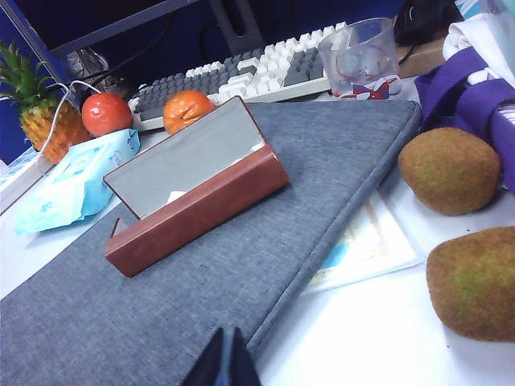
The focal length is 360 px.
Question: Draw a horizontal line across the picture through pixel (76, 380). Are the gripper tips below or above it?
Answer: above

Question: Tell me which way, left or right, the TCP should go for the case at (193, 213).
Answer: left

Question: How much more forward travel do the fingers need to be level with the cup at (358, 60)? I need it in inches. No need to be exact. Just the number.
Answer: 13

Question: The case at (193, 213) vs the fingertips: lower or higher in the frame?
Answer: higher

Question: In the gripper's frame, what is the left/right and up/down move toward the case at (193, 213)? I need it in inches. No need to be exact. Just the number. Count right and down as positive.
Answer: [-2, 3]

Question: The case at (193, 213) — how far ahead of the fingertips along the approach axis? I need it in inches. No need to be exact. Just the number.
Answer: 7

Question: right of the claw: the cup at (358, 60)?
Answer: yes

